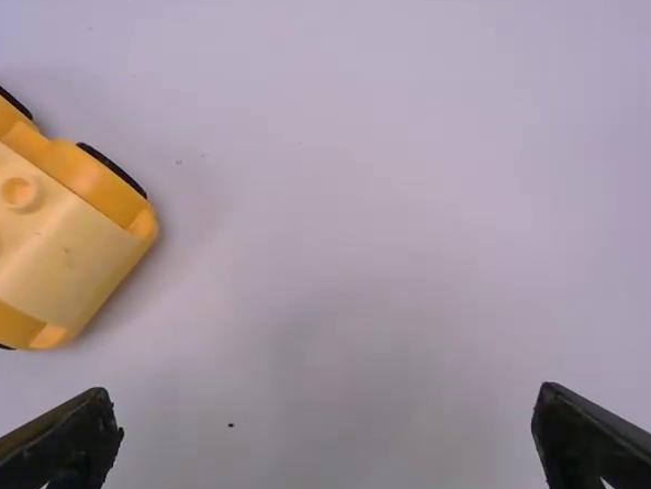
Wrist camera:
What is the depth value of the surface at <529, 141>? Round it. Don't use digits.
eighteen centimetres
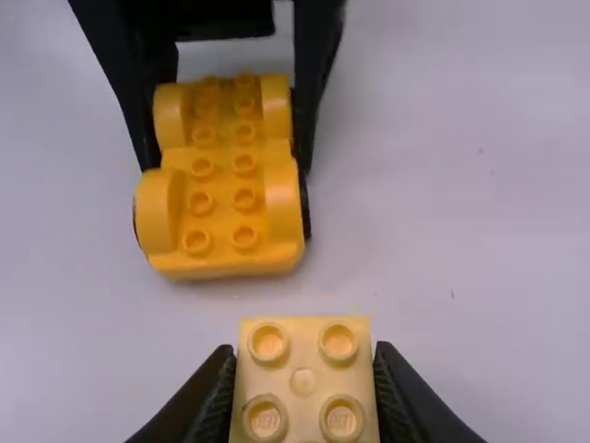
What is the depth value of the surface at <341, 355>? Round it. Don't use digits.
nine centimetres
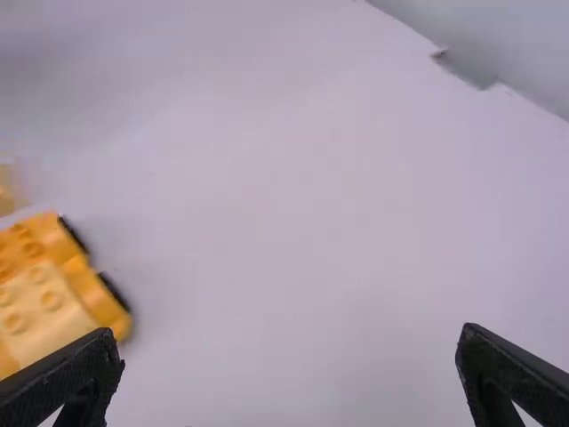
What is the depth value of the surface at <452, 393>? Round it. Don't use digits.
nineteen centimetres
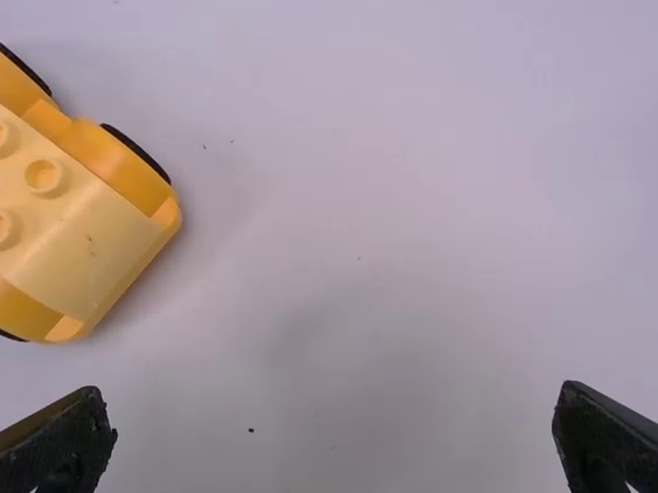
What is the depth value of the surface at <607, 39>? Round it. Don't use digits.
nineteen centimetres
